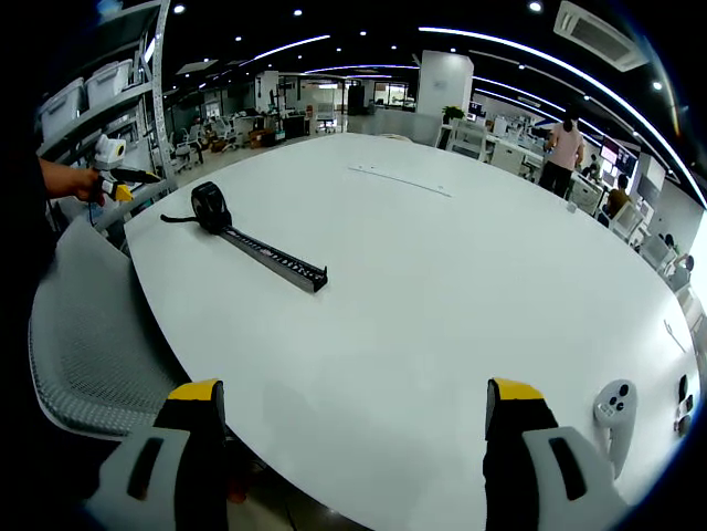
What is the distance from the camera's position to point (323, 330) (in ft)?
0.767

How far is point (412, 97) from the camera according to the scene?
443.8cm

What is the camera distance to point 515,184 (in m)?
0.697

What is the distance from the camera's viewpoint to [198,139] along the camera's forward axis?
3508mm

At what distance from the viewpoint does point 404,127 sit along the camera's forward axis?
43.54 inches

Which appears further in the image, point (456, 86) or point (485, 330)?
point (456, 86)

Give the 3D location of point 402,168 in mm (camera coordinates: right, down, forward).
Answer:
(139, -316, 644)

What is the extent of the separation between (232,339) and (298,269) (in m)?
0.116

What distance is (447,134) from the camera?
102.31 inches

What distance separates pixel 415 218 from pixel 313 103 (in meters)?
5.869

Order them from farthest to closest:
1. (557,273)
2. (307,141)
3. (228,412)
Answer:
1. (307,141)
2. (557,273)
3. (228,412)

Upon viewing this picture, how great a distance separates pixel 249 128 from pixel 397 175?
16.719 feet

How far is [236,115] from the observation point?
12.454 ft

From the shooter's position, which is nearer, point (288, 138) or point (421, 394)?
point (421, 394)

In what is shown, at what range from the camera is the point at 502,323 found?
242 mm

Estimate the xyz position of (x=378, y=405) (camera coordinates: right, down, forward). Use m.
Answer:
(0.019, 0.113, 0.178)

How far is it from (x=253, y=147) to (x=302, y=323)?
16.173 feet
